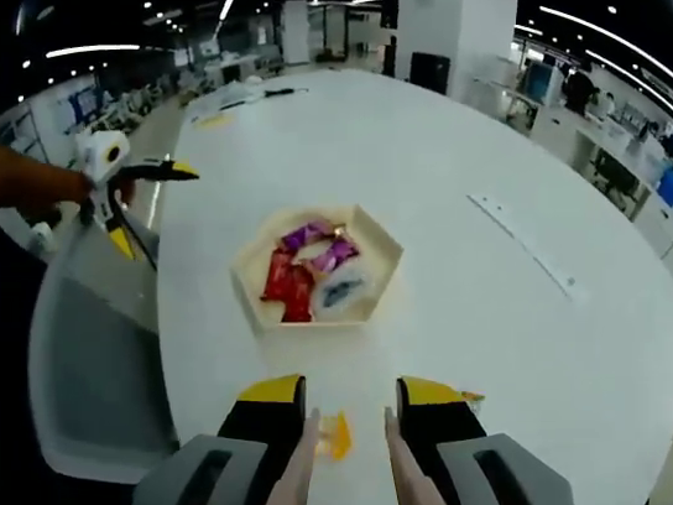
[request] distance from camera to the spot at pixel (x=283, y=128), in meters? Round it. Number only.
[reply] 0.72
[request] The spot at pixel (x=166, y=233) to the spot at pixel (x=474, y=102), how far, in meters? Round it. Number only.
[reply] 3.08
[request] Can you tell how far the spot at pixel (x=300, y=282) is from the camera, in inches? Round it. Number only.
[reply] 12
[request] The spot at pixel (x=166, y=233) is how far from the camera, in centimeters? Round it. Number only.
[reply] 43
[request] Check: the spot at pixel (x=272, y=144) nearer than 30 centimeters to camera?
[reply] Nope
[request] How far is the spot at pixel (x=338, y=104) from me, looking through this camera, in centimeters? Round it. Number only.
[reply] 88
